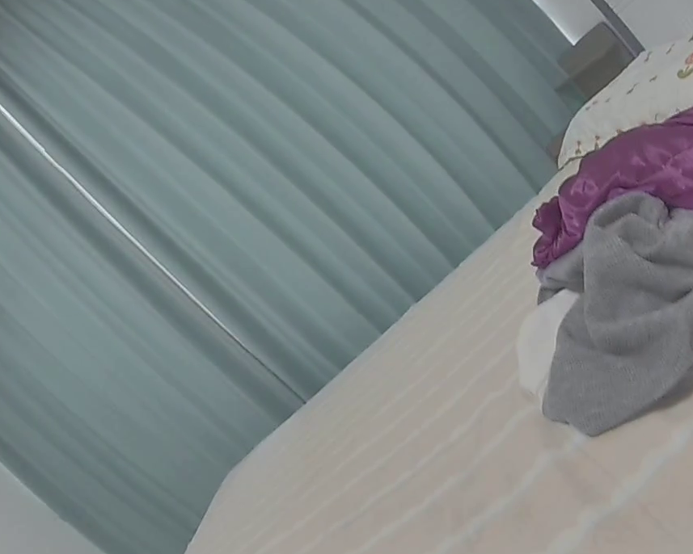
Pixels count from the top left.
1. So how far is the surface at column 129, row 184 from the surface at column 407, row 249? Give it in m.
It comes to 1.10 meters.
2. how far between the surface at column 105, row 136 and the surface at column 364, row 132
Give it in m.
Looks like 1.01 meters.
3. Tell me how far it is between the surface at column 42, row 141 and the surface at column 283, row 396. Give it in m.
Straight line: 1.52 meters.
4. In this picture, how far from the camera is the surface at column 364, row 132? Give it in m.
It's roughly 1.50 meters from the lens.
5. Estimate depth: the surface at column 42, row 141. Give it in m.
1.59 meters from the camera.
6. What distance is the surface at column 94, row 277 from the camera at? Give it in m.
The depth is 1.64 meters.
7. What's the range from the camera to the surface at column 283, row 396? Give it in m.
About 1.63 meters.
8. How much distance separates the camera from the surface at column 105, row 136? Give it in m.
1.57 meters or so.
